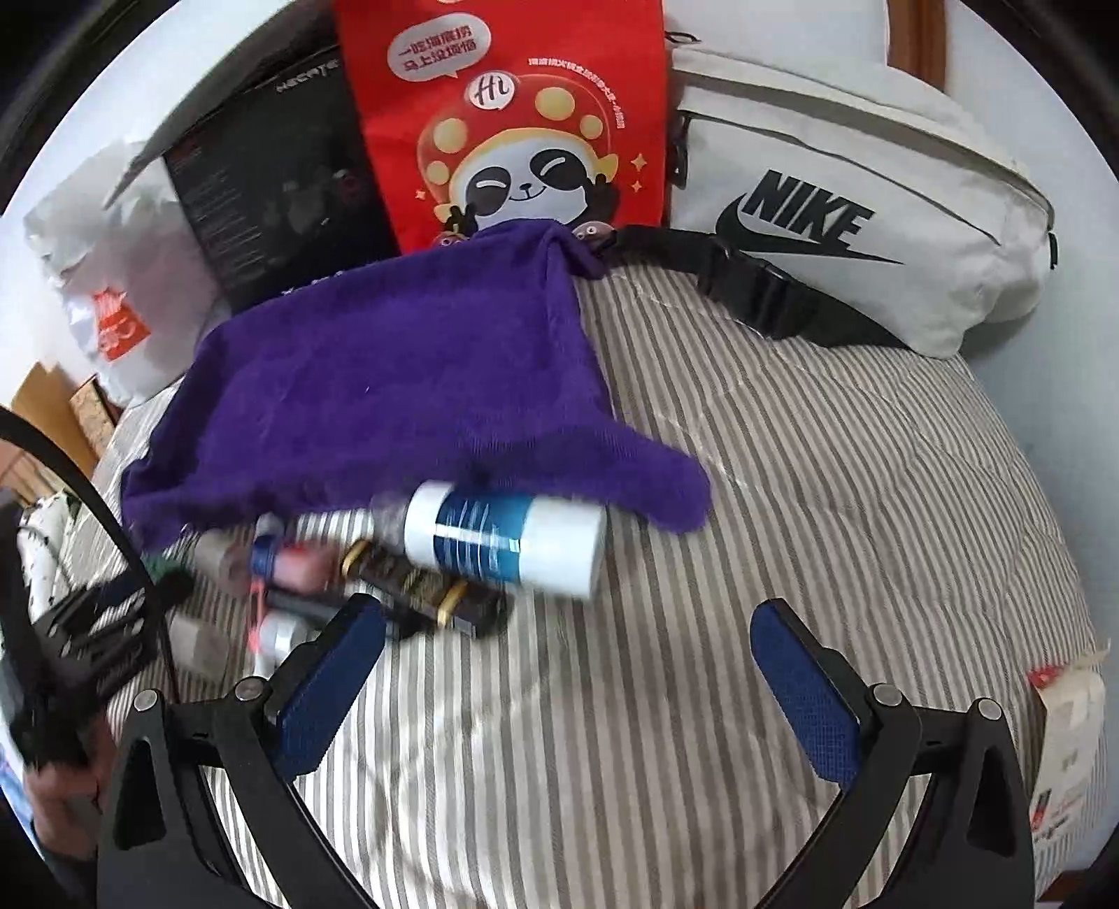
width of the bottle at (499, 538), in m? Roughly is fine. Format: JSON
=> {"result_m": 0.03}
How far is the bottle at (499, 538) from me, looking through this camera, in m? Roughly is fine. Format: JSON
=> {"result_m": 0.15}
